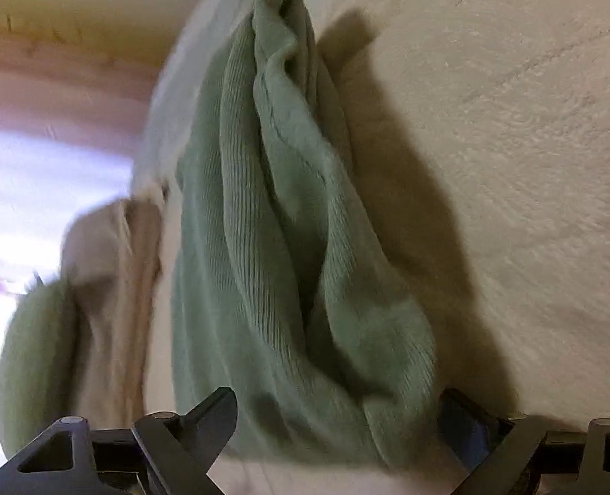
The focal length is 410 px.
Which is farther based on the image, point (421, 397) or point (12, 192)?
point (12, 192)

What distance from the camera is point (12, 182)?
1486mm

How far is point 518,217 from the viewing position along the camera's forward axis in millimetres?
155

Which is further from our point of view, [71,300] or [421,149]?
[71,300]

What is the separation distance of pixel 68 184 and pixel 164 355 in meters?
1.466

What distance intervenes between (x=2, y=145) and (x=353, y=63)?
1885 mm

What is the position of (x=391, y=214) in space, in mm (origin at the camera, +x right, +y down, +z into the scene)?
(45, -18, 218)

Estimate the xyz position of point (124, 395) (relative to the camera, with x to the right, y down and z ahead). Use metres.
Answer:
(-0.296, 0.231, 0.597)

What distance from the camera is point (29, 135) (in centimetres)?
156.4

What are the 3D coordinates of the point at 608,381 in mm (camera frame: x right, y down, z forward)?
(101, 42, 107)

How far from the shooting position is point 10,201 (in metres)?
1.466

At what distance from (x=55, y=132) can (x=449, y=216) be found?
6.467 ft

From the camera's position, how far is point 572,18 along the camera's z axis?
0.142 metres

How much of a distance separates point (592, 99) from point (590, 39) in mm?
33

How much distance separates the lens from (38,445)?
0.068 metres

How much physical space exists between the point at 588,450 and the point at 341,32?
0.330m

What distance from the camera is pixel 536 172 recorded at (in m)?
0.151

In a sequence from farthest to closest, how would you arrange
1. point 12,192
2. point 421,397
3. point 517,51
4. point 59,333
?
1. point 12,192
2. point 59,333
3. point 517,51
4. point 421,397

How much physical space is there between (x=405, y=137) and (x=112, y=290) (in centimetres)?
58.7

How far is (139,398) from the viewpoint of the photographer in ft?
2.009

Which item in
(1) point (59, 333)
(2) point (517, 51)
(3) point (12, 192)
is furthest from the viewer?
(3) point (12, 192)

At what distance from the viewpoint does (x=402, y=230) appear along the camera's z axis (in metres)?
0.208
